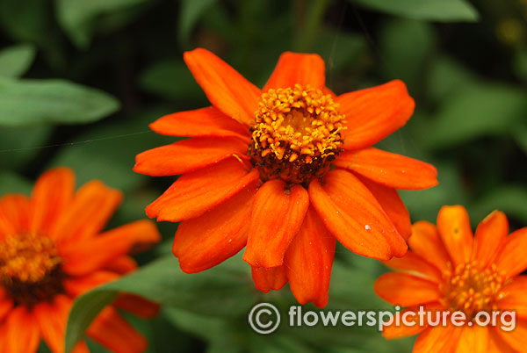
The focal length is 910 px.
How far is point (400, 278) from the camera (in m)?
0.174
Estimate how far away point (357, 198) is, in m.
0.166
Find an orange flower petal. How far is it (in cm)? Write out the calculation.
Position in the image: (202, 190)
Opposite edges: (147, 215), (256, 169)
Size in pixels = sqrt((256 - 147)**2 + (215 - 169)**2) = 118 px
True size ~ 2.1 cm
Distance = focal length * true size / size in pixels = 910 * 2.1 / 118 = 16.2 cm
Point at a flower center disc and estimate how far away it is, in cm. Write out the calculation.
Position in the image: (296, 133)
Opposite edges: (268, 179), (321, 90)
Size in pixels = sqrt((321 - 268)**2 + (179 - 90)**2) = 104 px
True size ~ 1.9 cm
Distance = focal length * true size / size in pixels = 910 * 1.9 / 104 = 16.6 cm
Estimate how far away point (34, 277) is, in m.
0.204
